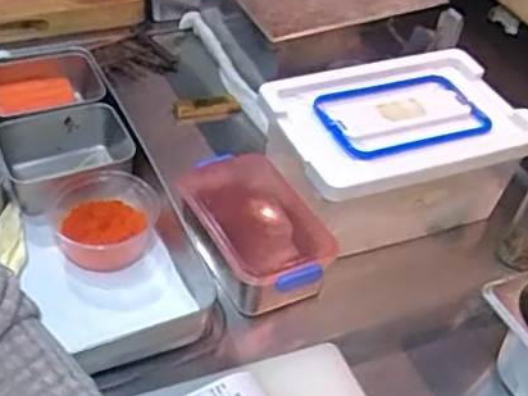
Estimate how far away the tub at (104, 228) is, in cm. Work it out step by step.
Edge pixels: (50, 221), (156, 221)
Real span ≈ 10.7 cm
Span in pixels = 156 − 50 = 106 px
Focal length ≈ 730 px
Distance = focal length × real span ÷ span in pixels = 730 × 10.7 ÷ 106 = 73.7 cm
